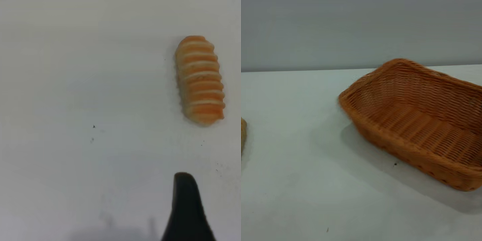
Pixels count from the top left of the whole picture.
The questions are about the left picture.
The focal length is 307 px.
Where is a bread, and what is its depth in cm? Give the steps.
Pixel: (201, 79)
Edge pixels: (190, 35), (208, 125)
Size in pixels = sqrt((208 - 190)^2 + (125 - 35)^2) = 92 px
Physical size: about 14.9 cm
Depth = focal length * physical size / size in pixels = 307 * 14.9 / 92 = 49.7 cm
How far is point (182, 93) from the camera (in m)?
0.475
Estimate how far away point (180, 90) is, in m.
0.492
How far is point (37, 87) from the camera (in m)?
0.491
